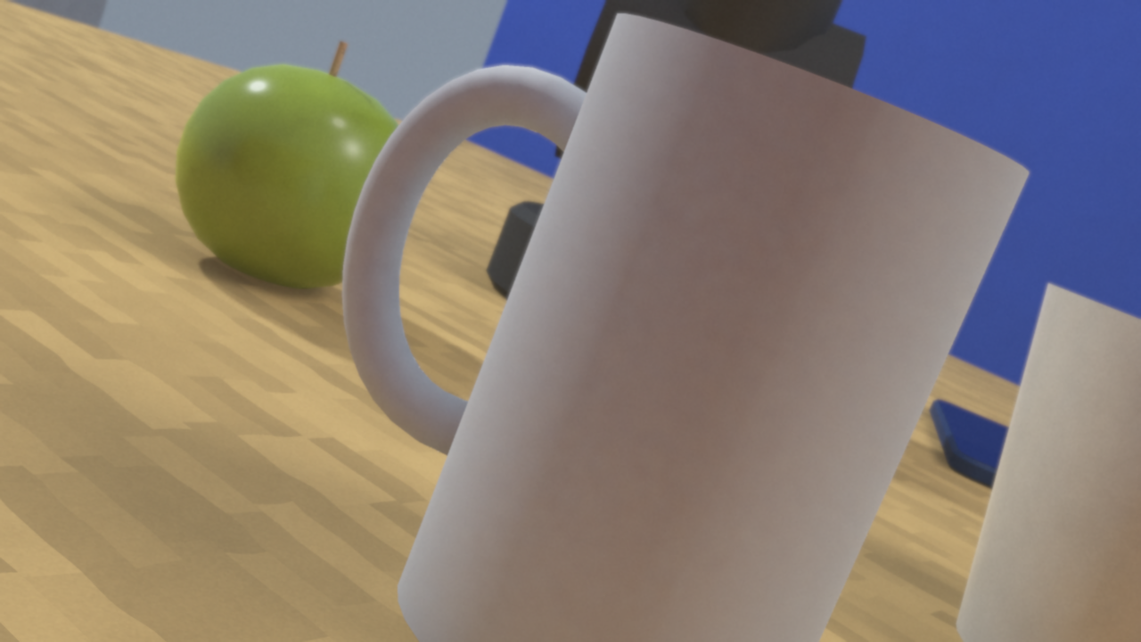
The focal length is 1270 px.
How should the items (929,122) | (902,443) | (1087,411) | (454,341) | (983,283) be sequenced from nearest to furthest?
1. (929,122)
2. (902,443)
3. (1087,411)
4. (454,341)
5. (983,283)

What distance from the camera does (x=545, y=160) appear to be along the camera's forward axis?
125.7 cm

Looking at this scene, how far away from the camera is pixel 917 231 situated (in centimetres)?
16.5

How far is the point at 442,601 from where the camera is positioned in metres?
0.185

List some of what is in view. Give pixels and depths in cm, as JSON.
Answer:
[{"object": "mug", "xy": [677, 342], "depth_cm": 16.6}]

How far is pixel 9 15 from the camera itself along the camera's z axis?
0.800 m

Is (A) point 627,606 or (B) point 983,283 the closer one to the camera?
(A) point 627,606

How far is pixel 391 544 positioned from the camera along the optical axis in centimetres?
21.8

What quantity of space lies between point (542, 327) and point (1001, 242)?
90.1 centimetres

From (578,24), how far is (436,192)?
1.782ft

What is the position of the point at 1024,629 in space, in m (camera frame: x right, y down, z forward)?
(0.097, 0.066, 0.271)

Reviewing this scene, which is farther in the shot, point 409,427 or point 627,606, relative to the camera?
point 409,427

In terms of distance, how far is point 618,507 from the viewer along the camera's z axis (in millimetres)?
170

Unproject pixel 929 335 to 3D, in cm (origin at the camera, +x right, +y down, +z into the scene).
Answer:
(4.9, 0.2, 17.4)

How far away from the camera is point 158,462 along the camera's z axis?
0.214 metres

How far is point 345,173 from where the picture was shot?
342 mm

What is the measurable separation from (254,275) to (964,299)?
0.757 feet

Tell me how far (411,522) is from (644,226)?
0.291 feet
